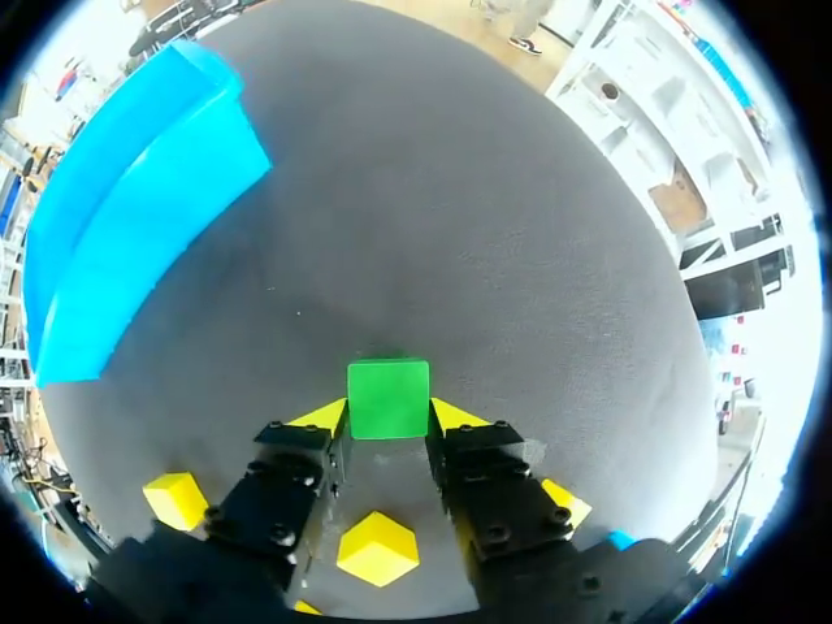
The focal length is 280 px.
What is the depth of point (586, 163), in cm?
15.5
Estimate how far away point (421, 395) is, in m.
0.093
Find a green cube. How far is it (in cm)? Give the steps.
Location: (388, 398)
Endpoints: (346, 399), (429, 399)
Size in pixels = 429 - 346 = 83 px
Physical size ~ 3.0 cm
Depth = focal length * physical size / size in pixels = 280 * 3.0 / 83 = 10.1 cm
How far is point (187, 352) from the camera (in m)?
0.120
